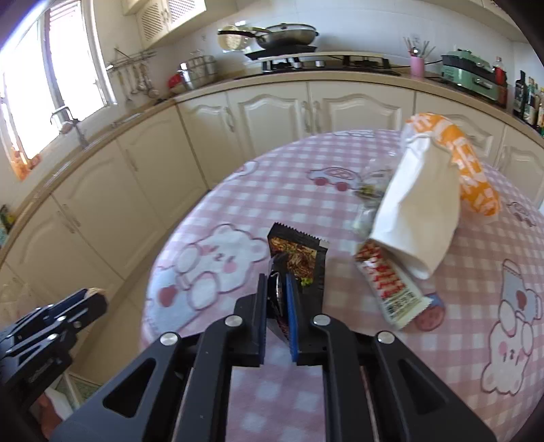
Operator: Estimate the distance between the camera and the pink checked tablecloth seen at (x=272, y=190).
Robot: 9.3 inches.
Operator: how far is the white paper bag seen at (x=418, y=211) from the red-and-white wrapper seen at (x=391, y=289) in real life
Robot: 2.3 inches.
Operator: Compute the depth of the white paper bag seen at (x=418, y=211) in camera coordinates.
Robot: 4.2 inches.
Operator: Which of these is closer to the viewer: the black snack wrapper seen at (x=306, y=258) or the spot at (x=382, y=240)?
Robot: The spot at (x=382, y=240).
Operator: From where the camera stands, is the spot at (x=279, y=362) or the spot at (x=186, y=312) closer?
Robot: The spot at (x=279, y=362).
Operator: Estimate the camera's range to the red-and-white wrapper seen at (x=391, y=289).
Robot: 5.0 inches.
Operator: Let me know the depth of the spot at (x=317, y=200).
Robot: 8.4 inches.
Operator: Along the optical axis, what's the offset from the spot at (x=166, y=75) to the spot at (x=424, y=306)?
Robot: -46.1 inches.
